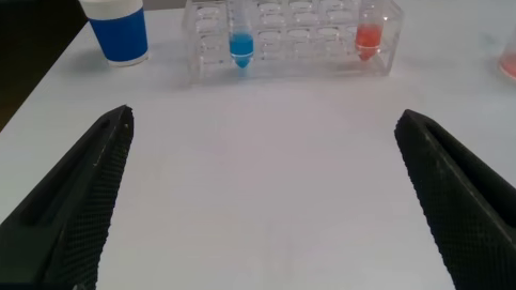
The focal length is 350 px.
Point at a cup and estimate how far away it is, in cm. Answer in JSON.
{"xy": [127, 37], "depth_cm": 43.4}
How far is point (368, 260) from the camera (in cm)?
23.8
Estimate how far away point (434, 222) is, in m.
0.095
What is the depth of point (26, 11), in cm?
277.1
